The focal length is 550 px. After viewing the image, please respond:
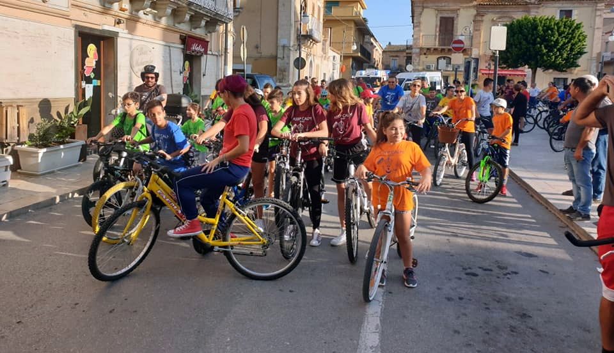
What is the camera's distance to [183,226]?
487 cm

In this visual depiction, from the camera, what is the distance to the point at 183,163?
6.02m

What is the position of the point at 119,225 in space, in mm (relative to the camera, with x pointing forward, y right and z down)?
(4664, -1581, 412)

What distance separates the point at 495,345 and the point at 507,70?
56.1 metres

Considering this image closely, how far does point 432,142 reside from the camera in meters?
16.9

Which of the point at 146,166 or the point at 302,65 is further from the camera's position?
the point at 302,65

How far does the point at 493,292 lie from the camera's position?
16.1 feet

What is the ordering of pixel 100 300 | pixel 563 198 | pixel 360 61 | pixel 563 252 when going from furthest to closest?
pixel 360 61 → pixel 563 198 → pixel 563 252 → pixel 100 300

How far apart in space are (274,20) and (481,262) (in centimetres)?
3302

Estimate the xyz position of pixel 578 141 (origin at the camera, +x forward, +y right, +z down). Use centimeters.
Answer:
(743, 364, -47)

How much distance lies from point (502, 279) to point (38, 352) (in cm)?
397

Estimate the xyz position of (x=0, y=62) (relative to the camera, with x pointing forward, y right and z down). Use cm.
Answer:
(984, -544, -202)

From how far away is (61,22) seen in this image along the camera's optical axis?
1141 centimetres

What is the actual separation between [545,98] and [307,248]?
2217cm

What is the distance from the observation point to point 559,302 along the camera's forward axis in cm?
471

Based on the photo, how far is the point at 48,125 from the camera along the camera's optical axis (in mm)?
9656

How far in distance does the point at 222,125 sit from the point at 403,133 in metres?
1.86

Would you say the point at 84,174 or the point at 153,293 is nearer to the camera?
the point at 153,293

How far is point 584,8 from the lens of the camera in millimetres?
58031

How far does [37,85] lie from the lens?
35.6ft

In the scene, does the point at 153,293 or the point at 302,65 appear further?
the point at 302,65

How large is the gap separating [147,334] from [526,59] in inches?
2107

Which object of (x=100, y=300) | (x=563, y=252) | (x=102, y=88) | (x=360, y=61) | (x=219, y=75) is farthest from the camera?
(x=360, y=61)
